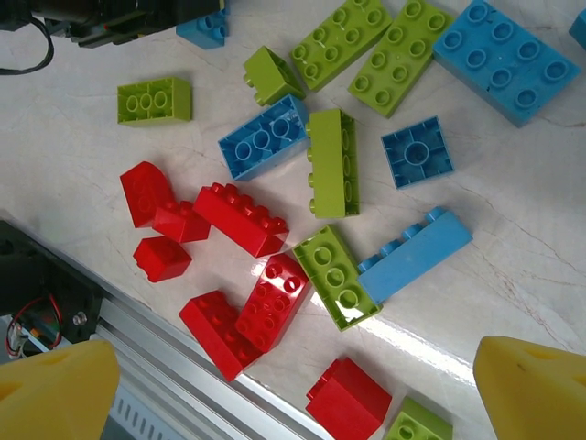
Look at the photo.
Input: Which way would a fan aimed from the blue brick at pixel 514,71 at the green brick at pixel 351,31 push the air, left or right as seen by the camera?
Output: left
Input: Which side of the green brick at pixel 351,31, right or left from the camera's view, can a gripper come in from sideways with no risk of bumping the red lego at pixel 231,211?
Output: right
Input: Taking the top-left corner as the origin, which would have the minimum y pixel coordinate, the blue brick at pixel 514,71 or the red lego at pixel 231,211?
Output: the blue brick
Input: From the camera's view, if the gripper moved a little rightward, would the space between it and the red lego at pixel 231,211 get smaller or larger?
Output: larger
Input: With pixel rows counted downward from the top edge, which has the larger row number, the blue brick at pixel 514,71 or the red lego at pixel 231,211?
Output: the red lego
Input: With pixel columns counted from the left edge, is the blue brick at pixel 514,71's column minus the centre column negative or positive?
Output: positive
